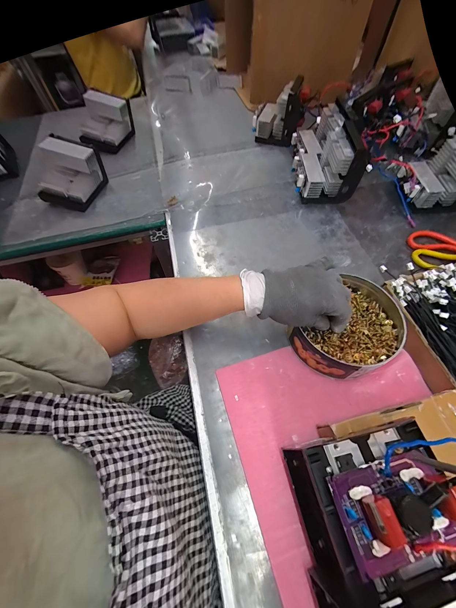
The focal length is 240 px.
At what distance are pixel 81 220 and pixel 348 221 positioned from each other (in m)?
0.58

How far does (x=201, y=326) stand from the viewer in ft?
1.30

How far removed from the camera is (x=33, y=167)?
56.5cm

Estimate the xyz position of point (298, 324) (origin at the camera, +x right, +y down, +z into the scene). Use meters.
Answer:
(0.089, 0.026, 0.310)

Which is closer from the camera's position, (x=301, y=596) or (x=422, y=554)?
(x=422, y=554)

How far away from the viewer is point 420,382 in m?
0.34

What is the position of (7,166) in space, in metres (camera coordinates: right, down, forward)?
(-0.538, -0.337, 0.596)

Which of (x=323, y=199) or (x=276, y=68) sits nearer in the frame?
(x=323, y=199)

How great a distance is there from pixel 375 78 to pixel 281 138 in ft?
1.01

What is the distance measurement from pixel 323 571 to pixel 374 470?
0.12 meters

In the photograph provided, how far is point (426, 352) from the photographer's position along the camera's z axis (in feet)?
1.08

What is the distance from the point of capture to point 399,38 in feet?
2.05

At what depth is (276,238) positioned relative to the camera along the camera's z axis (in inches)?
19.75

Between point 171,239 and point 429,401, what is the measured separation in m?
0.48

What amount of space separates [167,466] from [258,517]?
0.434ft

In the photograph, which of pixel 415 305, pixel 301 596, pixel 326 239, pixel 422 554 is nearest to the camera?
pixel 422 554

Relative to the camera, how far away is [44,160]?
525 mm

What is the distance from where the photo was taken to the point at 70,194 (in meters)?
0.54

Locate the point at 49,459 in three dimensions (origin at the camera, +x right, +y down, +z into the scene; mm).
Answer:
(-120, 104, 163)

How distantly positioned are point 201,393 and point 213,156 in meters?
0.59

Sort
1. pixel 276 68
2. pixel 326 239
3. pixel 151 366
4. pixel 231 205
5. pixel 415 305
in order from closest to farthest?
pixel 415 305 < pixel 326 239 < pixel 231 205 < pixel 276 68 < pixel 151 366

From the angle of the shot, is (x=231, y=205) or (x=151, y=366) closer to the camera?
(x=231, y=205)

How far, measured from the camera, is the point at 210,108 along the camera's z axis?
29.67 inches
